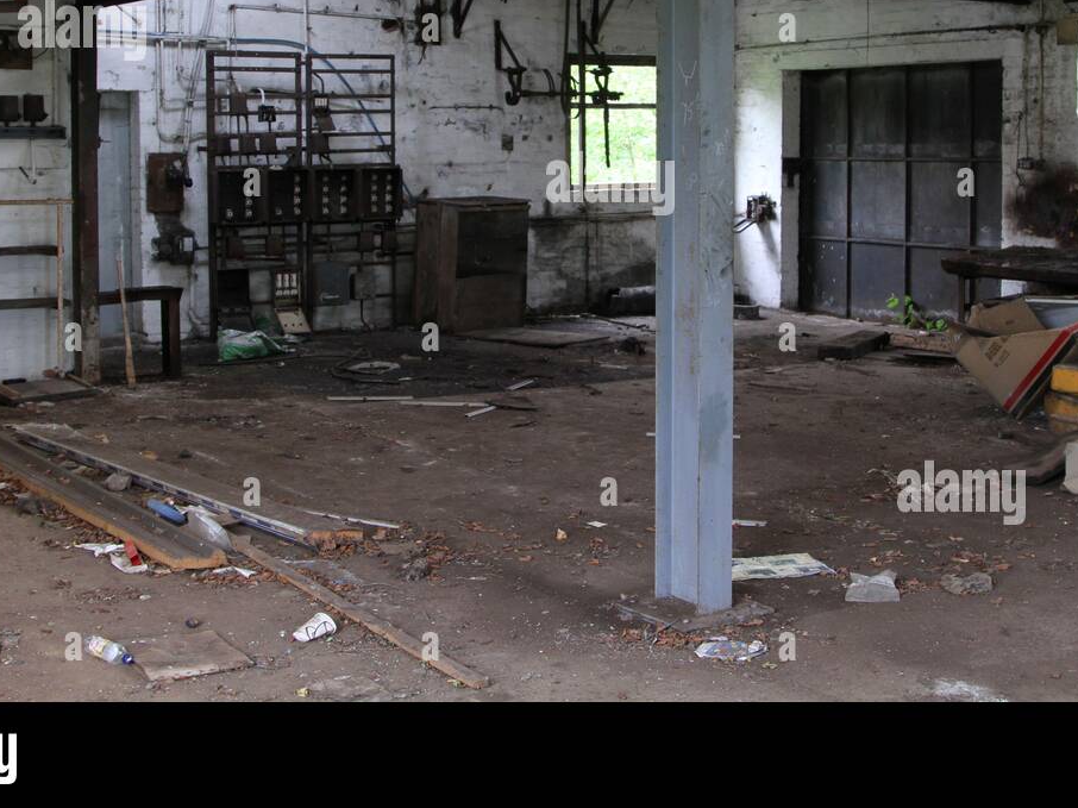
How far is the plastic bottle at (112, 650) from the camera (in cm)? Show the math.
Endpoints: (85, 643), (133, 659)
True span ~ 18.5 cm
Apparent span = sqrt((133 - 85)**2 + (659 - 643)**2) = 51 px
Focal length ~ 1370 px
Depth = focal length * true span / apparent span = 1370 * 18.5 / 51 = 497.0 cm
